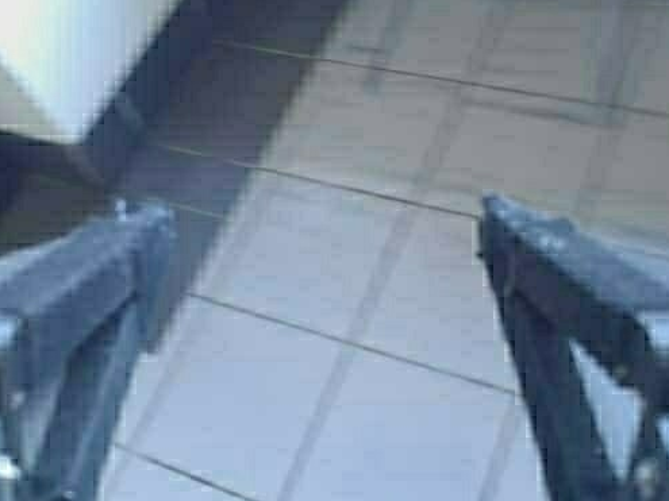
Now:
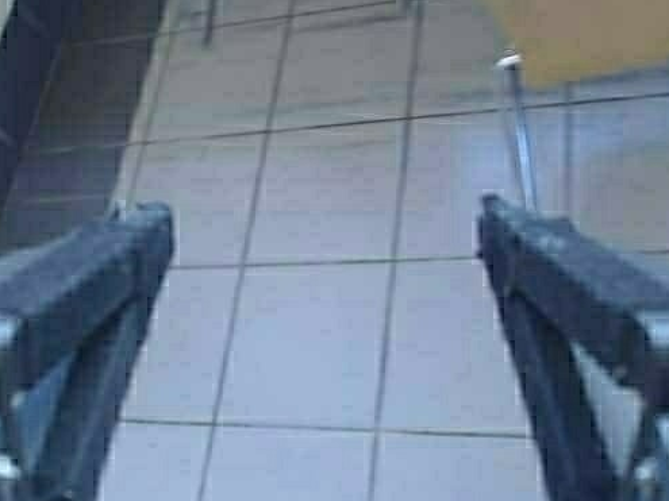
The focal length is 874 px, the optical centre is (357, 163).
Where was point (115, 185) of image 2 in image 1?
[232, 208]
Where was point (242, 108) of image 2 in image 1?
[392, 169]
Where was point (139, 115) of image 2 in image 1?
[279, 141]
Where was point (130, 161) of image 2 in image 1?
[256, 187]
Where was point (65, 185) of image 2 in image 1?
[182, 192]
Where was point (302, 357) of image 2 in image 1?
[391, 470]
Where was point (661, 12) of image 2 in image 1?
out of view
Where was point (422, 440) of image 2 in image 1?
out of view
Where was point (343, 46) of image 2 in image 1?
[519, 135]
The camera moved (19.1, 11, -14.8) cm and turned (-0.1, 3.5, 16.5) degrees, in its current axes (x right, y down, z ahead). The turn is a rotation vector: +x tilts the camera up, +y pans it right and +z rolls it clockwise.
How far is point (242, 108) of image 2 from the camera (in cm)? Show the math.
Same point in image 1: (392, 169)
Lens distortion: small
Corrected for the turn = (392, 169) rotated by (0.1, -3.5, -16.5) degrees = (339, 165)
Shift in x = 339 - 242 = 97 px
Pixels from centre = 339 - 357 = -18 px
Depth = (focal length * move right - pixels from centre * move ahead) / shift = (874 * 19.1 - (-18) * (-14.8)) / 97 = (16693.4 - 266.4) / 97 = 16427 / 97 = 169.4 cm
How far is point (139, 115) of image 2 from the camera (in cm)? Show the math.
Same point in image 1: (279, 141)
Lens distortion: small
Corrected for the turn = (279, 141) rotated by (0.1, -3.5, -16.5) degrees = (222, 170)
Shift in x = 222 - 139 = 83 px
Pixels from centre = 222 - 357 = -135 px
Depth = (focal length * move right - pixels from centre * move ahead) / shift = (874 * 19.1 - (-135) * (-14.8)) / 83 = (16693.4 - 1998) / 83 = 14695.4 / 83 = 177.1 cm
